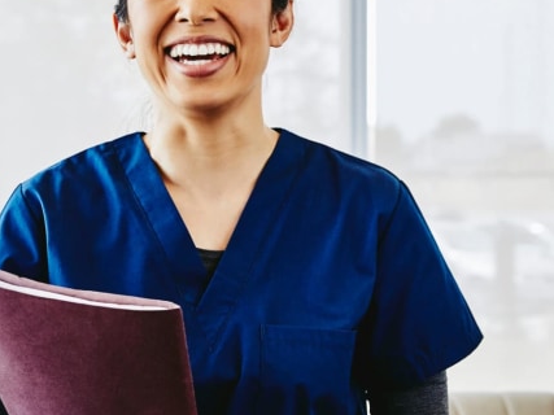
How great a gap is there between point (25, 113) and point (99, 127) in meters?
0.19

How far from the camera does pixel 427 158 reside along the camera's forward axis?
275 cm

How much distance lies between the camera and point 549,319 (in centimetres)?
281

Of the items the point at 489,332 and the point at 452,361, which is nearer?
the point at 452,361

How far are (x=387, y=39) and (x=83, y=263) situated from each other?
1790mm

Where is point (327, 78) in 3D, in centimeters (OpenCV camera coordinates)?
(13, -33, 276)

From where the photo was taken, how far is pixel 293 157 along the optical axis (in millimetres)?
1167

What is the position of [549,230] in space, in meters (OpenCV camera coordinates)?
(0.69, 0.06, 2.80)

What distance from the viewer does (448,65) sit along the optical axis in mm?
2738

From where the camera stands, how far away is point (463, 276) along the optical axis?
110 inches

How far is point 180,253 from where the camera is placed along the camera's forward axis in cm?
109

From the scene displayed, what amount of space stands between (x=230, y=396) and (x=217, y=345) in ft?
0.16

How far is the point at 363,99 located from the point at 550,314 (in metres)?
0.73

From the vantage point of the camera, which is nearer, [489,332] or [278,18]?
[278,18]

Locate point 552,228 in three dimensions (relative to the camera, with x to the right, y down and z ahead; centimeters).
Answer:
(70, 5, 280)

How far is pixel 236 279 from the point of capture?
42.0 inches

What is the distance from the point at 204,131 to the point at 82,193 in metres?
0.15

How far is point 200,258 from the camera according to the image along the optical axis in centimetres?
109

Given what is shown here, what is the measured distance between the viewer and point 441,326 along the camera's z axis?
1.11 meters

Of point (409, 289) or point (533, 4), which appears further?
point (533, 4)

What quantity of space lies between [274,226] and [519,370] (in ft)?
6.09
